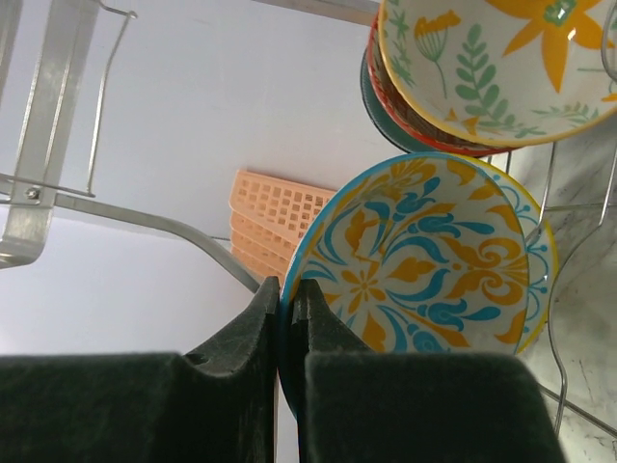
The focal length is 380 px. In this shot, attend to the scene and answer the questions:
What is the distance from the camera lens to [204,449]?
0.125 ft

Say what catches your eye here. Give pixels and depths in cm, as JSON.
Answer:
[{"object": "others", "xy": [482, 68], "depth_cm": 22.3}]

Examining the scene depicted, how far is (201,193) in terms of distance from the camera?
0.83 metres

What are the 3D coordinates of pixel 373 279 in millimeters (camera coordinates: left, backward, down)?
(-28, -167, 20)

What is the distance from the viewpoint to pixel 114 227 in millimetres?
1001

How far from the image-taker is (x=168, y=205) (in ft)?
2.93

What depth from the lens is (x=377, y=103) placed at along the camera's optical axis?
0.789 ft

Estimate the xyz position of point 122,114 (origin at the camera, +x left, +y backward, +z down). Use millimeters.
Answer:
(314, -630, -199)

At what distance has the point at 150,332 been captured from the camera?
902 millimetres

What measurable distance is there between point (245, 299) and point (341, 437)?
969 millimetres

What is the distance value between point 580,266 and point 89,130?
75.1 cm

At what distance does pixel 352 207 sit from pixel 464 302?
0.07 m

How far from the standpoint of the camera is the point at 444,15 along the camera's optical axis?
8.50 inches

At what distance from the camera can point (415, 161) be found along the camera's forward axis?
14.5 cm

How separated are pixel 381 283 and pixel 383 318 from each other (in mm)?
16

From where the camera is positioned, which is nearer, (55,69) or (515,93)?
(515,93)

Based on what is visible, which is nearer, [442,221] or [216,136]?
[442,221]

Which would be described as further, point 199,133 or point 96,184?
point 96,184
